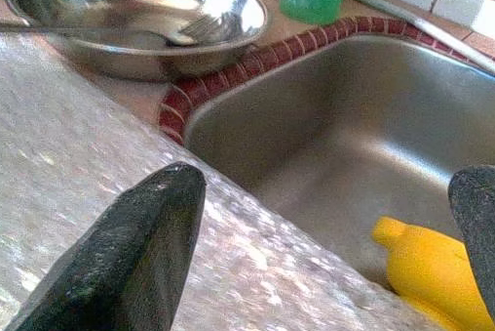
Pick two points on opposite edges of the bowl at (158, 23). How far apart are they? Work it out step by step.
Actual span ~ 14.5 cm
Edges: (8, 2), (258, 37)
Apparent span = sqrt((258 - 8)**2 + (37 - 2)**2) = 252 px
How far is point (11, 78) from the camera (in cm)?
19.5
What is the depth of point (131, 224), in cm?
6.8
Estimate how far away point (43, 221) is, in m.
0.133
